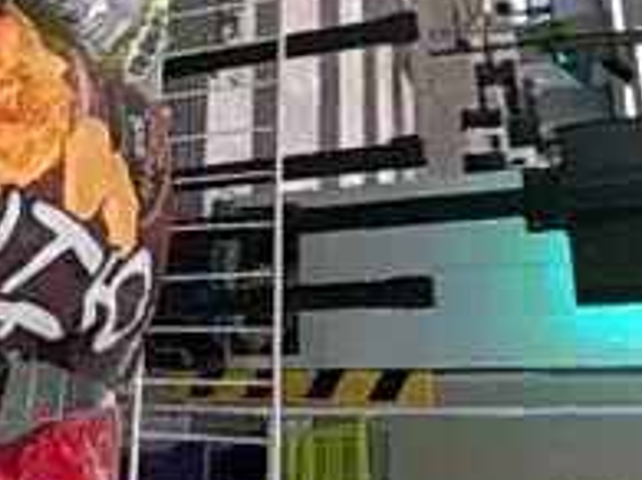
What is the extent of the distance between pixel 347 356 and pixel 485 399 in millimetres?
403

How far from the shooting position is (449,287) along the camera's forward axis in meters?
2.063

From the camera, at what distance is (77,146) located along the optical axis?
0.832 feet

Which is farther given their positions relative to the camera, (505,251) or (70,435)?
(505,251)

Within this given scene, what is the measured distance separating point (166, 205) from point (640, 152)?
3.671ft

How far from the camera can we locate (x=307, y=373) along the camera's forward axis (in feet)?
7.031

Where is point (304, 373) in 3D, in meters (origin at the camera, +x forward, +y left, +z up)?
(2.146, 0.052, -0.389)

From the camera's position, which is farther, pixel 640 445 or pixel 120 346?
pixel 640 445

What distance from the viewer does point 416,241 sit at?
2122mm

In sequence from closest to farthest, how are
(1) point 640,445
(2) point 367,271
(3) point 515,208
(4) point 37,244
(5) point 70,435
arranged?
1. (4) point 37,244
2. (5) point 70,435
3. (3) point 515,208
4. (1) point 640,445
5. (2) point 367,271

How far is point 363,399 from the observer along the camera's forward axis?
204.4 cm

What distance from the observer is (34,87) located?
0.235 metres

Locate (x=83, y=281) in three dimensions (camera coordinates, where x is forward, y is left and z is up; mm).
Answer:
(271, 91, -16)

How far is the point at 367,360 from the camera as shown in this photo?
2.110 metres

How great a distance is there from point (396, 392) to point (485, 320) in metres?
0.316

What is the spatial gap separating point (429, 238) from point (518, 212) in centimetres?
85.9

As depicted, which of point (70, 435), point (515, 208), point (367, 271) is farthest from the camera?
point (367, 271)

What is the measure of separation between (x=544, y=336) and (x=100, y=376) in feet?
5.853

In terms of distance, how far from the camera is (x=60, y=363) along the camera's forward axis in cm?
29.9

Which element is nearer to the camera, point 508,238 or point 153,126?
point 153,126

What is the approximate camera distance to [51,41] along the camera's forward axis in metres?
0.255

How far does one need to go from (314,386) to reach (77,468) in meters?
1.853

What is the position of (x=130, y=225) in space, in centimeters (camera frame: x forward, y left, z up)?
(29.3, 7.9, 0.6)
